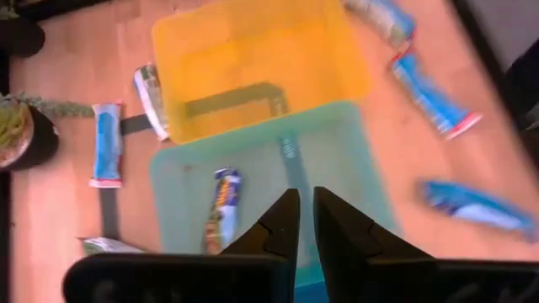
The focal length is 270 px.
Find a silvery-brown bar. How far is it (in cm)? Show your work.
Pixel: (221, 209)
Opposite edges: (212, 209), (236, 214)
Apparent size = sqrt((236 - 212)^2 + (214 - 209)^2) = 25 px
Physical size: about 3.2 cm
Depth = focal length * physical size / apparent size = 270 * 3.2 / 25 = 34.6 cm
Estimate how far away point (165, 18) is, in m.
0.39
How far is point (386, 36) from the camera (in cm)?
40.5
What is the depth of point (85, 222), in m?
0.39
